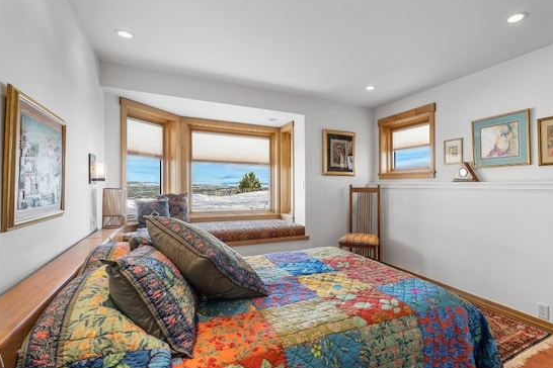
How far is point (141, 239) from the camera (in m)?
1.521
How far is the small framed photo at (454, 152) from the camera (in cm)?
330.5
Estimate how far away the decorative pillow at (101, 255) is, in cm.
149.8
